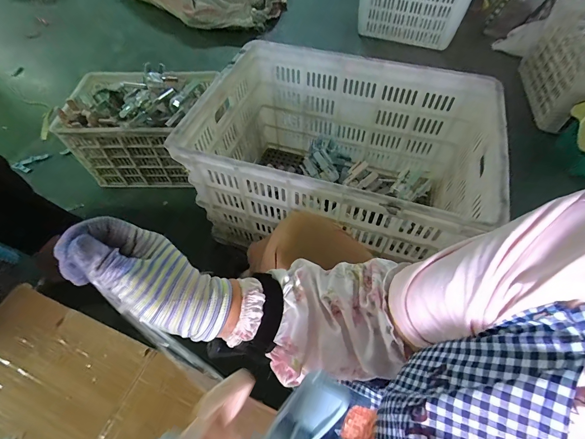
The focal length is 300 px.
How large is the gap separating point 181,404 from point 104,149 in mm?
808

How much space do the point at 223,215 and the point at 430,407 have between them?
27.27 inches

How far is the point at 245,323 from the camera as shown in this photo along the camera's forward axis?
287 millimetres

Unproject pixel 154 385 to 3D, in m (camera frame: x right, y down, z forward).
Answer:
(-0.220, 0.265, 0.484)

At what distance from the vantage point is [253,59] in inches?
34.35

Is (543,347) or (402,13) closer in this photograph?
(543,347)

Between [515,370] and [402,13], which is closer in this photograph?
[515,370]

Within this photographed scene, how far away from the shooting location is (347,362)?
31.4 cm

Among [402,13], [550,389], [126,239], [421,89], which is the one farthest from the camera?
[402,13]

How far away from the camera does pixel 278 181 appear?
60.7cm

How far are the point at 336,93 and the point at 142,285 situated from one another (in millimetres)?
815

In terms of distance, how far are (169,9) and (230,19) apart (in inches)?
15.67

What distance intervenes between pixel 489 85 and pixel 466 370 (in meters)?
0.794

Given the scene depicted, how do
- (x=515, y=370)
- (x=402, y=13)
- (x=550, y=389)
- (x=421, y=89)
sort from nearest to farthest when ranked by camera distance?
1. (x=550, y=389)
2. (x=515, y=370)
3. (x=421, y=89)
4. (x=402, y=13)

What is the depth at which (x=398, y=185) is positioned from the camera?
928 mm

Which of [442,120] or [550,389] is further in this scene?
[442,120]

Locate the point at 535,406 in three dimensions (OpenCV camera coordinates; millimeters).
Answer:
(134, 103, 167)

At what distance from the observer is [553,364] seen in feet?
0.580

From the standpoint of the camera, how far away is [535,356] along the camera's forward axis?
0.610 ft

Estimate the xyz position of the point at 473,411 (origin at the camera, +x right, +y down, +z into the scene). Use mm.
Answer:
(111, 117, 186)

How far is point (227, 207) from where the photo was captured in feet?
2.552

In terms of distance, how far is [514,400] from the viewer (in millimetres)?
174

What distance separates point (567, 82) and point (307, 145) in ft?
3.637
